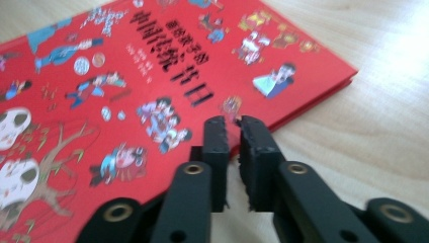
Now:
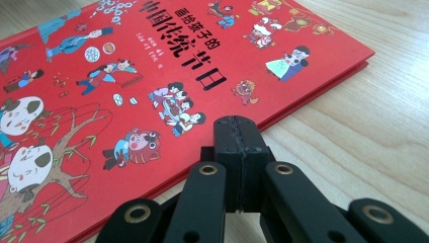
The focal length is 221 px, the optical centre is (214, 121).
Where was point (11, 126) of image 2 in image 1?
out of view
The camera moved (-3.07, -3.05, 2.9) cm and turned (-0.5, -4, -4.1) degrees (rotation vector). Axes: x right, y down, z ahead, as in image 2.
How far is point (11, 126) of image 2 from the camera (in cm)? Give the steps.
Match in image 1: out of view, so can't triangulate
Depth by eye ≈ 11.3 cm
